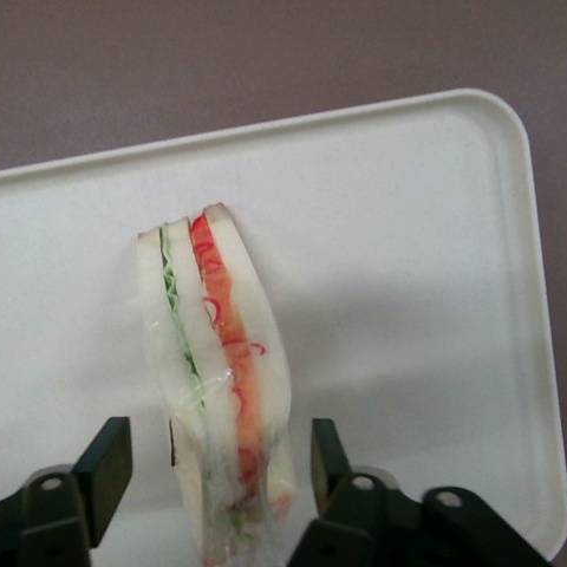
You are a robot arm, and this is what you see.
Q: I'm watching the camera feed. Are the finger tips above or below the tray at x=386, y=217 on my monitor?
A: Below
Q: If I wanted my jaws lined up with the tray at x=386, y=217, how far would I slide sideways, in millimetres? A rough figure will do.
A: 81 mm to the right
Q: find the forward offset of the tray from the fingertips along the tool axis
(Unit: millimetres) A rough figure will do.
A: 90 mm
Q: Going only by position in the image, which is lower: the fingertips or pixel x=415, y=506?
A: Pixel x=415, y=506
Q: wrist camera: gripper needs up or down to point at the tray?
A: Up
